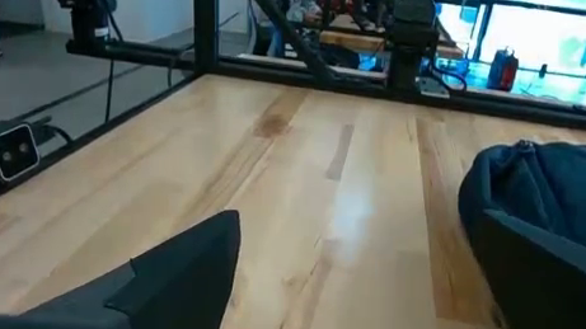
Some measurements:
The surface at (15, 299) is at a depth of 0.293 meters.
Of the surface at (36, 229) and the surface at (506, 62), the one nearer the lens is the surface at (36, 229).
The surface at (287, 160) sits 0.490 meters from the camera.
